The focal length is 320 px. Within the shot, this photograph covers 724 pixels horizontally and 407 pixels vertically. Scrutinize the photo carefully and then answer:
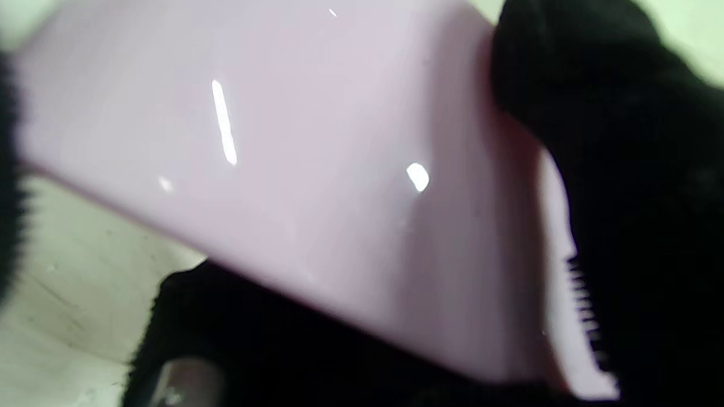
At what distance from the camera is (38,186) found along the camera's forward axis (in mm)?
144

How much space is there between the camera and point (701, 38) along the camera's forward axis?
1.368 feet

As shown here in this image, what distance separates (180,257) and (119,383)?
83 mm

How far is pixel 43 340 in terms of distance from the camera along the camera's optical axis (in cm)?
14.5

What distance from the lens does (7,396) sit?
13.1cm

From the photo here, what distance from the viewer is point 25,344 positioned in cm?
13.8

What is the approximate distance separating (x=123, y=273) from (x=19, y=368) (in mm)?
61

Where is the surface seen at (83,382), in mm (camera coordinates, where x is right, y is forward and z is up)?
(-146, 163, -94)

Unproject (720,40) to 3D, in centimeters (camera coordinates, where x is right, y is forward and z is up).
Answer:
(46.1, 41.4, 21.0)

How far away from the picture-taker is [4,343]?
0.130 metres

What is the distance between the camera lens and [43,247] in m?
0.146

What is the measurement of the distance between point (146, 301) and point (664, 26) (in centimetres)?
64.8

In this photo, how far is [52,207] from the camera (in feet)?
0.493

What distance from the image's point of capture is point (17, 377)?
0.442 ft

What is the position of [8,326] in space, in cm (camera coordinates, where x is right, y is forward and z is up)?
(-15.2, 13.2, -5.3)

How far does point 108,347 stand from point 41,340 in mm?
38
